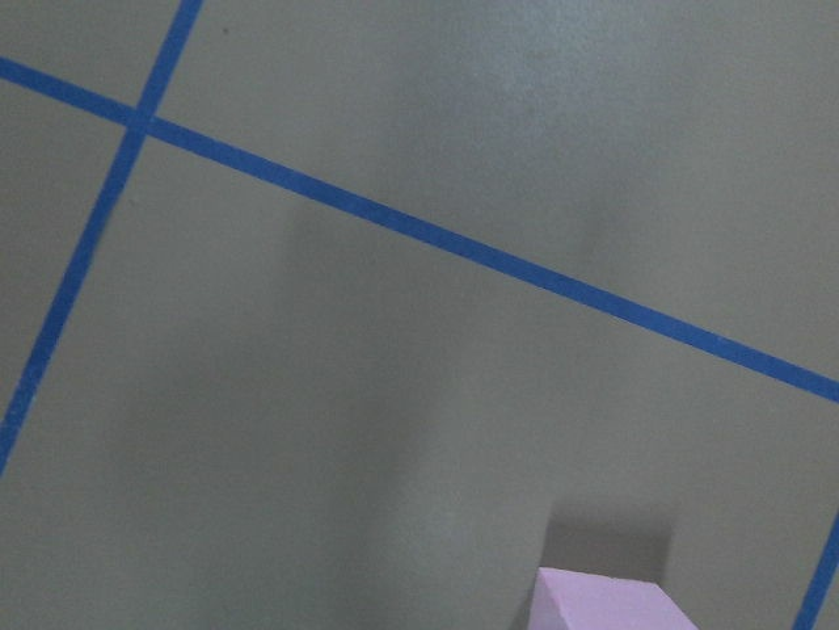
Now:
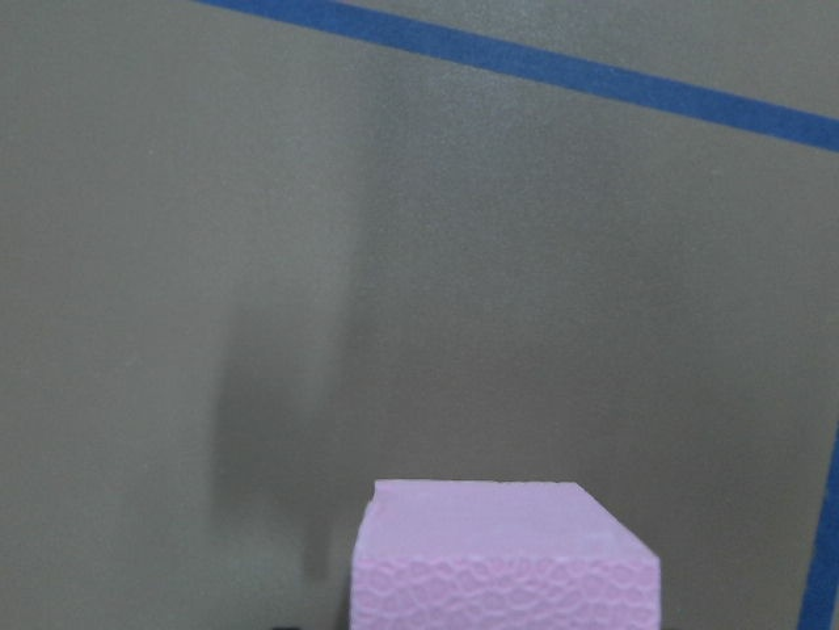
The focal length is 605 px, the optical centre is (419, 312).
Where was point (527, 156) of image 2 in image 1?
[660, 384]
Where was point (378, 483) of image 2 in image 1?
[540, 569]
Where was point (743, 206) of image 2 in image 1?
[784, 434]
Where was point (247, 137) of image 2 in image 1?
[493, 347]
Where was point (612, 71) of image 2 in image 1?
[720, 339]
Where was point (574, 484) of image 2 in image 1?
[656, 585]
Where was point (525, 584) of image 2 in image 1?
out of view
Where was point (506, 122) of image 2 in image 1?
[651, 362]
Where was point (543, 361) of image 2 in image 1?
[648, 510]
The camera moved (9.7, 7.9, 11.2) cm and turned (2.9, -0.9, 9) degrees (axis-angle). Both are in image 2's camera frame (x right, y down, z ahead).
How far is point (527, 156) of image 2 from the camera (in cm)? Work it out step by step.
In image 1: (660, 384)
Lens distortion: small
With the camera's turn undone = (660, 384) rotated by (-2.9, 0.9, -9) degrees = (683, 376)
Disparity in y = 376 − 156 = 220 px
Pixels from centre = 376 − 312 = 64 px
Depth = (focal length × move down − pixels from centre × move ahead) / disparity = (605 × 7.9 − 64 × 11.2) / 220 = (4779.5 − 716.8) / 220 = 4062.7 / 220 = 18.5 cm
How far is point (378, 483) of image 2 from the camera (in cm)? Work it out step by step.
In image 1: (540, 569)
Lens distortion: small
With the camera's turn undone = (540, 569) rotated by (-2.9, 0.9, -9) degrees = (595, 583)
Disparity in x = 595 − 378 = 217 px
Pixels from centre = 595 − 419 = 176 px
Depth = (focal length × move right − pixels from centre × move ahead) / disparity = (605 × 9.7 − 176 × 11.2) / 217 = (5868.5 − 1971.2) / 217 = 3897.3 / 217 = 18.0 cm
